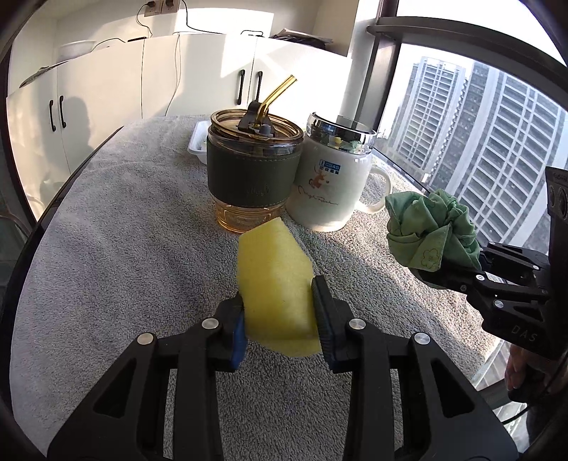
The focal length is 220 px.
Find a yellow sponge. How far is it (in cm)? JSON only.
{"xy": [275, 280], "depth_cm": 9.2}
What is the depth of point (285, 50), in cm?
58.5
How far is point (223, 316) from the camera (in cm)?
8.4
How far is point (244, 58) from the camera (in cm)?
57.0
